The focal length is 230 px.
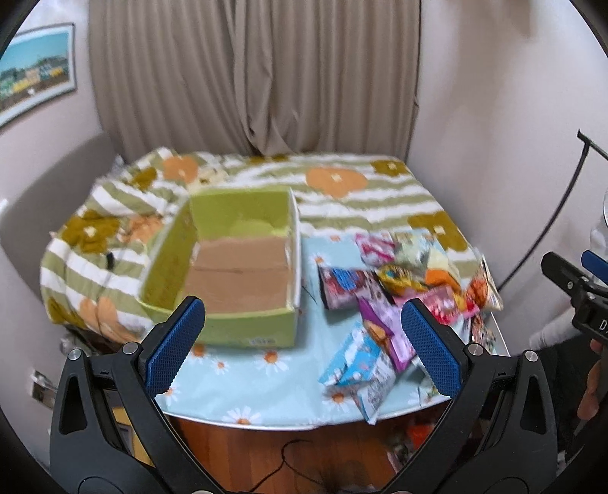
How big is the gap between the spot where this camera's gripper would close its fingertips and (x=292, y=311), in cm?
17.5

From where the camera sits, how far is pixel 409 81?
115.6 centimetres

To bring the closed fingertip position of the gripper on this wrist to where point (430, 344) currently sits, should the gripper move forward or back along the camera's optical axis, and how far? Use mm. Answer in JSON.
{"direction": "back", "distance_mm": 53}

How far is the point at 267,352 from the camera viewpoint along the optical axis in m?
0.357

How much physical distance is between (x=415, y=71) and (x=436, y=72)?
0.196 meters

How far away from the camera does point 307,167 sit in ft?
3.904

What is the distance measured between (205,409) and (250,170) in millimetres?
1149

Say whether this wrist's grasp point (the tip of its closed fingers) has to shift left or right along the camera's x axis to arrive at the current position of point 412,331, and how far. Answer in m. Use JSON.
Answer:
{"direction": "right", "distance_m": 0.052}

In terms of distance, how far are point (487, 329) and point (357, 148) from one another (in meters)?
1.462

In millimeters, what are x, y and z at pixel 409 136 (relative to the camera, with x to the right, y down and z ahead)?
(728, -650, 1391)

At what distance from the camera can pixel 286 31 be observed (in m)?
0.954

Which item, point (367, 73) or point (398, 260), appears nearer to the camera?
point (398, 260)

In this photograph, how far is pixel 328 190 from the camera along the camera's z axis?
1.080 m

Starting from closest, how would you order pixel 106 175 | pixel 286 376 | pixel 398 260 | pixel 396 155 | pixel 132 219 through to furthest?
pixel 286 376 < pixel 398 260 < pixel 132 219 < pixel 106 175 < pixel 396 155

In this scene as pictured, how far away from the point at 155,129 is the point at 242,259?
1328mm

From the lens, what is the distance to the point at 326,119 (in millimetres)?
1383

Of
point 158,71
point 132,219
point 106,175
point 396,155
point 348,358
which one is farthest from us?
point 396,155

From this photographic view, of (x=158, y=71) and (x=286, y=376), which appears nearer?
(x=286, y=376)

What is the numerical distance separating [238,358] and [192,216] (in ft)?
1.109

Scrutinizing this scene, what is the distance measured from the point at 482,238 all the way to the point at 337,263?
81.9cm

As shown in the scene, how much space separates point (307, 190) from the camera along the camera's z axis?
1084 millimetres

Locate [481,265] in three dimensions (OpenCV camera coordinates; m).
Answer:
(0.342, 0.063, 0.350)

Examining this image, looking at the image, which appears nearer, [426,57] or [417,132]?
[426,57]

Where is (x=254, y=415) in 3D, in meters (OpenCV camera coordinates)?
(-0.072, 0.274, 0.266)

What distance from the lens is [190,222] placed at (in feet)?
1.653

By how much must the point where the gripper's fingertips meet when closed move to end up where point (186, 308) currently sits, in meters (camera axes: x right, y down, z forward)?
(-0.052, 0.000, -0.038)

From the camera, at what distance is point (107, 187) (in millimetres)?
808
